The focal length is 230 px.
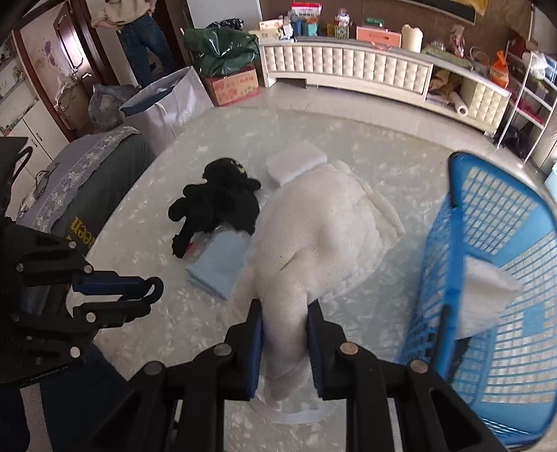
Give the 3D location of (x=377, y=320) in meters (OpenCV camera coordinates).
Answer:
(0.107, 0.101, 0.220)

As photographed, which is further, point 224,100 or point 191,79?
point 224,100

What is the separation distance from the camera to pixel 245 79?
128.3 cm

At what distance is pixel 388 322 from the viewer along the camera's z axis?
0.708ft

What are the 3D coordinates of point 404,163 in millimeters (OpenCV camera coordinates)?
(212, -110, 343)

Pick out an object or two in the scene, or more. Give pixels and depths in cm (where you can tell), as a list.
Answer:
- white cabinet (358, 68): 111.4 cm
- person (139, 30)
- fluffy white blanket (321, 230): 10.9 cm
- blue basket (510, 291)

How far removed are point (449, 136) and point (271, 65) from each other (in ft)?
3.979

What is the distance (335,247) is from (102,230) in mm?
444

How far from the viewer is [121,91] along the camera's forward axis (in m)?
1.525

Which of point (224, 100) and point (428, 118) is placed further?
point (224, 100)

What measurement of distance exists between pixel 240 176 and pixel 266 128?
0.609ft

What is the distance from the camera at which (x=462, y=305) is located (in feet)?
0.519

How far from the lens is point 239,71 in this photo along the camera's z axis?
125.2cm

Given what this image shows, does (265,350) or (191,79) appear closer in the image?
(265,350)

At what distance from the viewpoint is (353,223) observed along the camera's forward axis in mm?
115

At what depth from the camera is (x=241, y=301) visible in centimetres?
12.1

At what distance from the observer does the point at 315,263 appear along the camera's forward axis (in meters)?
0.105

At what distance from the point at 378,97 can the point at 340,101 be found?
0.281m
